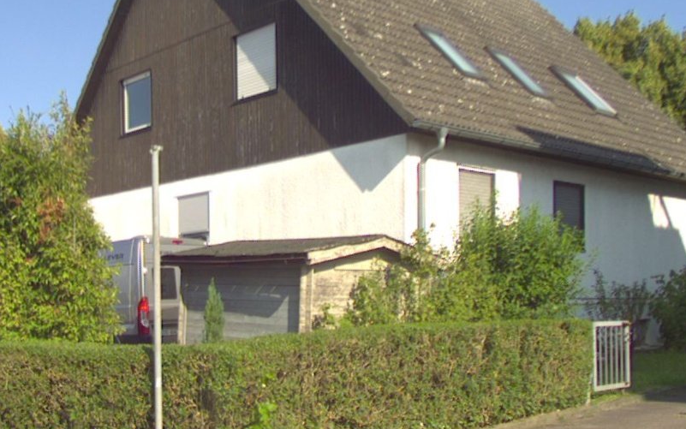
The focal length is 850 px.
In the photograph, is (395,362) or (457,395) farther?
(457,395)

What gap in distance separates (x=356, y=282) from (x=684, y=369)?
21.1 ft

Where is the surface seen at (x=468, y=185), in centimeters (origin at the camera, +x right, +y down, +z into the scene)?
(199, -43, 1513)

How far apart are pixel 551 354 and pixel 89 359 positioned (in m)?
5.54

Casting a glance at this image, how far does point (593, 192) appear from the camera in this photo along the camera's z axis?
18.3 meters

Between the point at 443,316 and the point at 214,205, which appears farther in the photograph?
the point at 214,205

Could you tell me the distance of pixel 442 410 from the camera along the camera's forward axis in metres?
8.96

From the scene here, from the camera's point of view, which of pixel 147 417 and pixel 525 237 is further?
pixel 525 237

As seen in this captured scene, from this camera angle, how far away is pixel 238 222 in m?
16.3

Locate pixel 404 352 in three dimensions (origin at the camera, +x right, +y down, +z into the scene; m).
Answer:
(0.58, 1.30, 8.53)

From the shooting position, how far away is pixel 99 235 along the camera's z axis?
375 inches

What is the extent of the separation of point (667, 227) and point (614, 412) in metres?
10.7

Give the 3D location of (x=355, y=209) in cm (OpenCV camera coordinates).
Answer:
(16, -7, 1443)

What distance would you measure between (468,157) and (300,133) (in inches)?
110

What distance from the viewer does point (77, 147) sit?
10243 mm

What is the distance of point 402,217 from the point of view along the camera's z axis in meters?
13.8

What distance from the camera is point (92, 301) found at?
9190 millimetres

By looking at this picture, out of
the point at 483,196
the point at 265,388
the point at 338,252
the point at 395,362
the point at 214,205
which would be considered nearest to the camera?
the point at 265,388

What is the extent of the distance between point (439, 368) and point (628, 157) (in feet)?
36.5

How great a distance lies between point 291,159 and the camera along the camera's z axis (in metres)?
15.4

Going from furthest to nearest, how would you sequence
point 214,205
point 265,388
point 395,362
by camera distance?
1. point 214,205
2. point 395,362
3. point 265,388

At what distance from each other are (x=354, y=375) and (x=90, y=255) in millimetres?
3539

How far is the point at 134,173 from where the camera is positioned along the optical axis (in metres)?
18.4
